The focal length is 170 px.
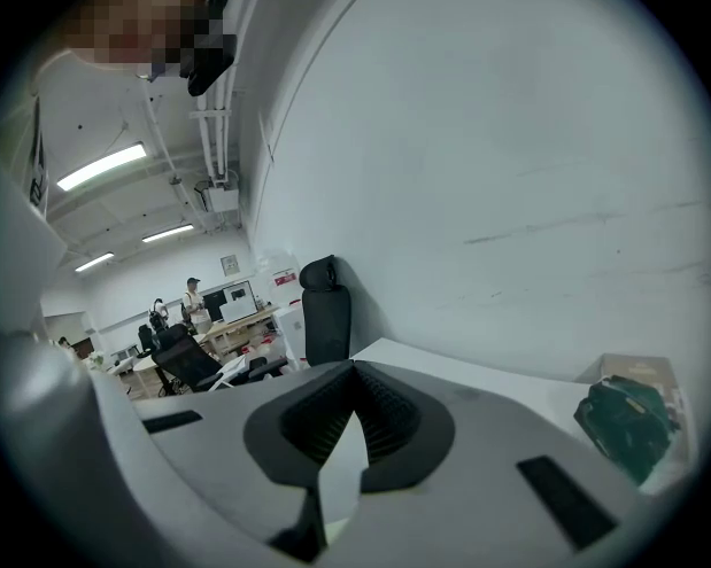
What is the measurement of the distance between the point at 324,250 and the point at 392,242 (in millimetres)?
509

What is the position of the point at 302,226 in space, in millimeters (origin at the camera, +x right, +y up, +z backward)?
(-361, 392, -1126)

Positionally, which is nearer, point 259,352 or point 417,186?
point 417,186

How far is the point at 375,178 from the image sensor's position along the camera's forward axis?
1.743 feet

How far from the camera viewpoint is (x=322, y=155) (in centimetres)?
70.7

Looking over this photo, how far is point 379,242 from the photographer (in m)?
0.618

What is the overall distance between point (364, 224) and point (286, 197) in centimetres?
91.9

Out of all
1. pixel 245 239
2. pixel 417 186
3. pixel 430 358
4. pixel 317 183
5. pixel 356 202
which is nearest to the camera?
pixel 417 186

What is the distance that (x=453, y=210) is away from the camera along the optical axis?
1.244 ft

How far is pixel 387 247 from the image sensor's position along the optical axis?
594 millimetres

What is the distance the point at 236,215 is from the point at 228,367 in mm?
4809

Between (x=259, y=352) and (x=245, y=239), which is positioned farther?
(x=245, y=239)

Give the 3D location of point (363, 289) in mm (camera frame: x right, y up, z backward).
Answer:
(36, -26, -783)

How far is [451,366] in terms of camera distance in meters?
0.434

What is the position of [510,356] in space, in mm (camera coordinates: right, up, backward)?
(404, -191, -347)

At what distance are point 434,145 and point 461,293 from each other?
1.289 feet

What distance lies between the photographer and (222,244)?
4.903 meters

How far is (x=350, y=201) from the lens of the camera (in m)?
0.666

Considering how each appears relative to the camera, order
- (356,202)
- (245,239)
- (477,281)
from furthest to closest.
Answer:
(245,239), (356,202), (477,281)

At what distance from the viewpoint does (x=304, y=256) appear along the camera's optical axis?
1249 millimetres

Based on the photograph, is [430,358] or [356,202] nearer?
[430,358]

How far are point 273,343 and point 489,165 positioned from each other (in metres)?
2.301

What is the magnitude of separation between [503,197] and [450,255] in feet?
0.621
